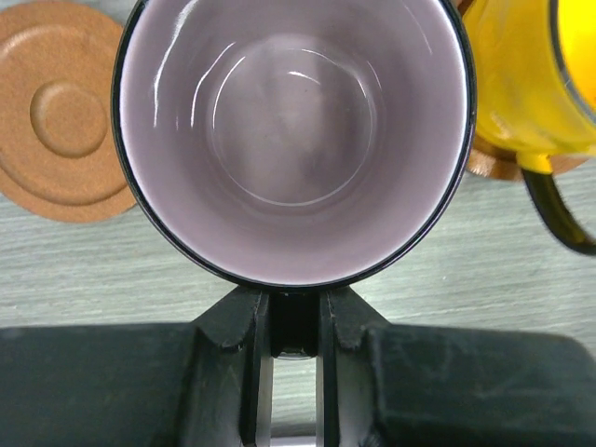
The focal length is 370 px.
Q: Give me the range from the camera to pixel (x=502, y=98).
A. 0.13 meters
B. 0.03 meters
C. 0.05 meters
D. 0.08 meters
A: A
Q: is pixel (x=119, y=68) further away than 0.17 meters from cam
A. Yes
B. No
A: B
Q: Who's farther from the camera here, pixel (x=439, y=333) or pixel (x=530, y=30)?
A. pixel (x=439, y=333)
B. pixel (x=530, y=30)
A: B
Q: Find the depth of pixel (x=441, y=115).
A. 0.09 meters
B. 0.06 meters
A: A
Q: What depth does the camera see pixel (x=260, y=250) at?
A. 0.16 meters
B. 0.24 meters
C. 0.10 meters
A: C
